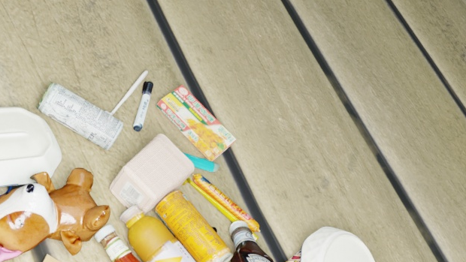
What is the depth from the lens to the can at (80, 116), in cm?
120.7
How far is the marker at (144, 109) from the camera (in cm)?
132.0
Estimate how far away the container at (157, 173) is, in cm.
118.3
